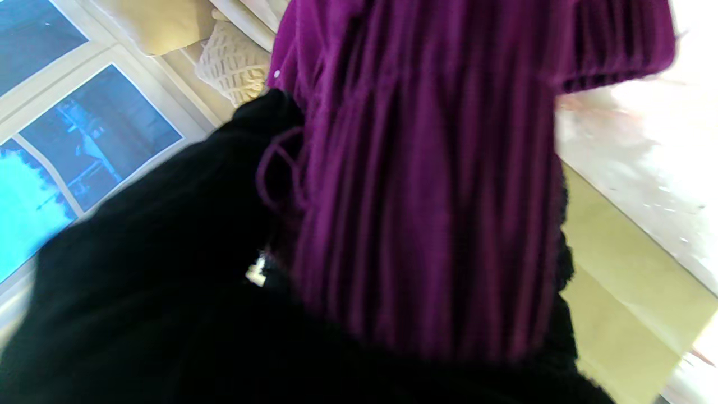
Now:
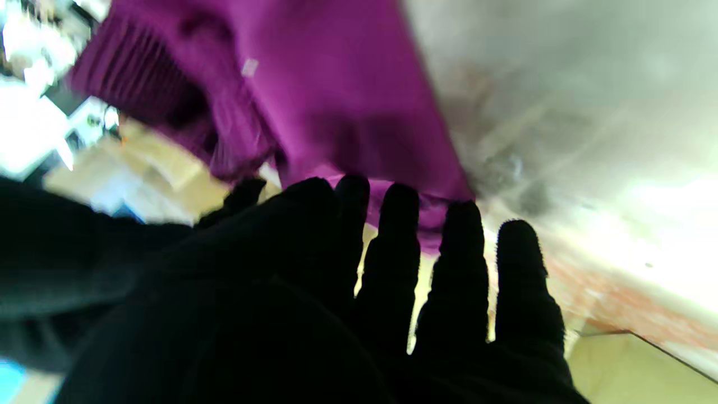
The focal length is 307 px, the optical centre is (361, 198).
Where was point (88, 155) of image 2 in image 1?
out of view
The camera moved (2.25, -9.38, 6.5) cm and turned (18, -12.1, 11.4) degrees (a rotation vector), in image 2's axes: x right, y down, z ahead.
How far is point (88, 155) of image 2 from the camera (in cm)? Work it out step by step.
In image 1: out of view, so can't triangulate
Depth ≈ 81.8 cm
